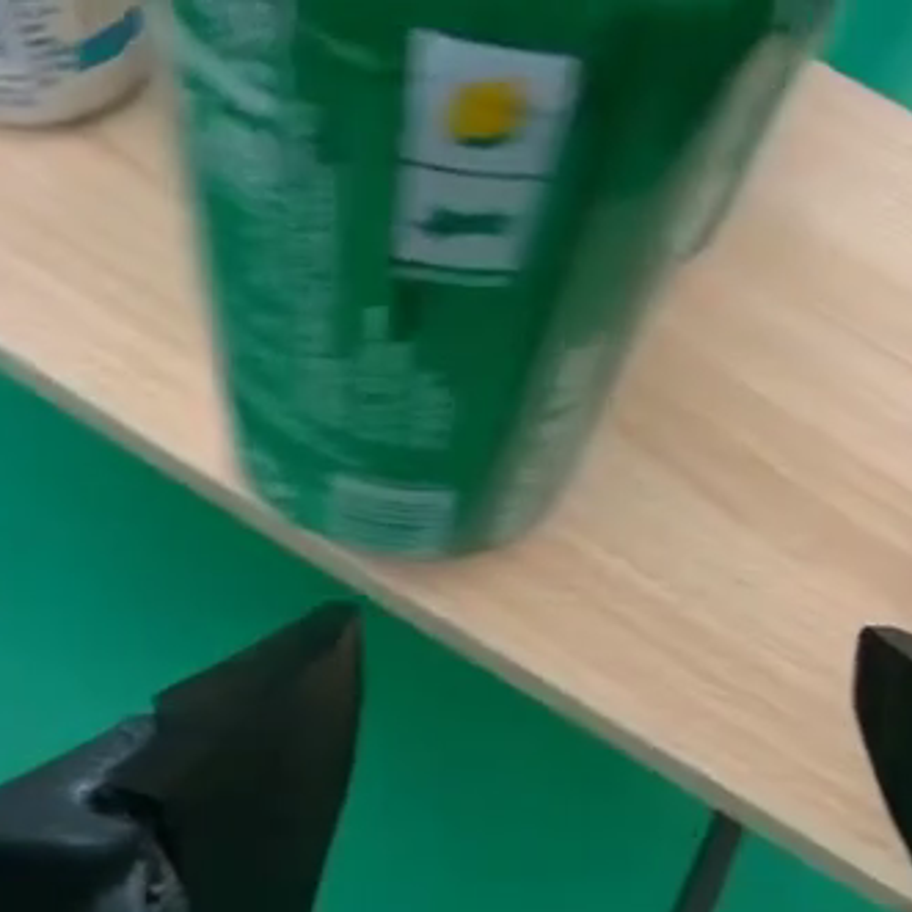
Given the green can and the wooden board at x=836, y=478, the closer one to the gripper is the green can.
